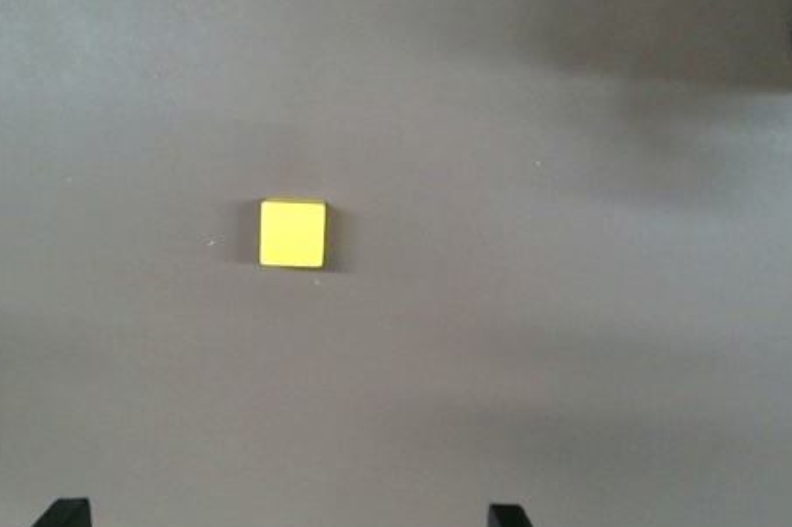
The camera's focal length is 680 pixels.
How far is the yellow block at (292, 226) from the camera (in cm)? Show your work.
Actual span ≈ 5.2 cm
Opposite edges: (290, 267), (294, 201)
Apparent span = √((294 - 290)² + (267 - 201)²) = 66 px
Distance = focal length × actual span / apparent span = 680 × 5.2 / 66 = 53.6 cm
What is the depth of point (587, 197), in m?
0.571
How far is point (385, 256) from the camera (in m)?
0.580
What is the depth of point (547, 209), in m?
0.573
